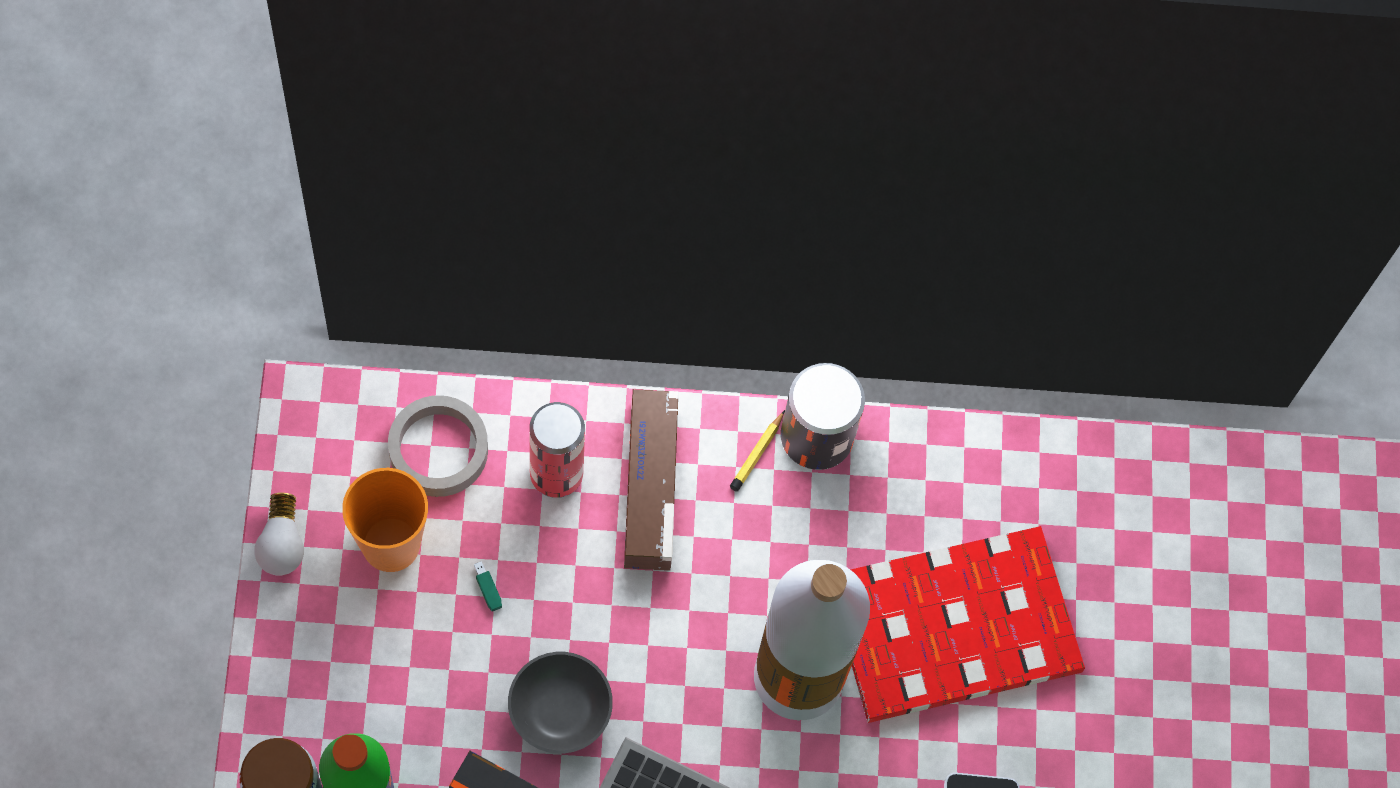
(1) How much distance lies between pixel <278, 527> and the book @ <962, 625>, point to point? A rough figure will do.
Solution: 2 ft
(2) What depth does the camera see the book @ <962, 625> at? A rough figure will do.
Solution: 9 ft
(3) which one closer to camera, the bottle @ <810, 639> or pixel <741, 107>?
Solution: the bottle @ <810, 639>
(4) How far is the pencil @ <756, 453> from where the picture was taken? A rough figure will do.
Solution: 9 ft
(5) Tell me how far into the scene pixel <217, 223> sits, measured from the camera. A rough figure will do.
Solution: 12 ft
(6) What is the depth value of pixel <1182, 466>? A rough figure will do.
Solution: 9 ft
